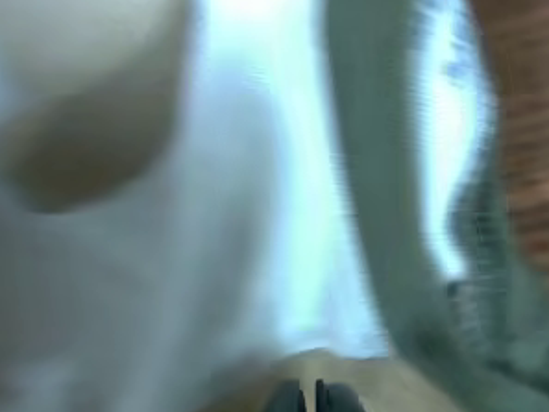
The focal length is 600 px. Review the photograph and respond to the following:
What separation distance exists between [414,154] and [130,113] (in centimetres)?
5.4

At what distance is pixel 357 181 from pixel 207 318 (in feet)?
0.132

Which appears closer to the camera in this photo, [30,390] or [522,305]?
[522,305]

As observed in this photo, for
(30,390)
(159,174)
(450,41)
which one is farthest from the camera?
(30,390)

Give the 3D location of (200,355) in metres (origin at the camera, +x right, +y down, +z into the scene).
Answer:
(-0.014, 0.030, 0.121)

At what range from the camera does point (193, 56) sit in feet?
0.352

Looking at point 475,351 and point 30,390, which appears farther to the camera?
point 30,390

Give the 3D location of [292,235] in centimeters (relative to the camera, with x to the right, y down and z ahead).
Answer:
(0.4, 0.5, 10.8)

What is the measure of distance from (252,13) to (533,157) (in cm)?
5.4

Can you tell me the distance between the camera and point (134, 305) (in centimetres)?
12.5

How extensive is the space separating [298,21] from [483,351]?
66mm

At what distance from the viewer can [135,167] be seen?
118mm

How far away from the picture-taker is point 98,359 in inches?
5.18

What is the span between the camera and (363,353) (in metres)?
0.109

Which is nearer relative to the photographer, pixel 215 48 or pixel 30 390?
pixel 215 48

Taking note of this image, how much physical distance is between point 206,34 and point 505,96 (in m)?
0.053

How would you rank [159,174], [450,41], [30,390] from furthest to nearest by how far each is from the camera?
[30,390]
[159,174]
[450,41]

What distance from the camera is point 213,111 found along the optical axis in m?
0.108

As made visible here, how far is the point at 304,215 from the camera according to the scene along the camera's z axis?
4.20 inches

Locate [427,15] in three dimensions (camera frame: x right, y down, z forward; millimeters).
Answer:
(25, -31, 95)

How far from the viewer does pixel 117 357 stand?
0.425ft

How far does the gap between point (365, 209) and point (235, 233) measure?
0.024 m

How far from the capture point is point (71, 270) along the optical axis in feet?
0.427
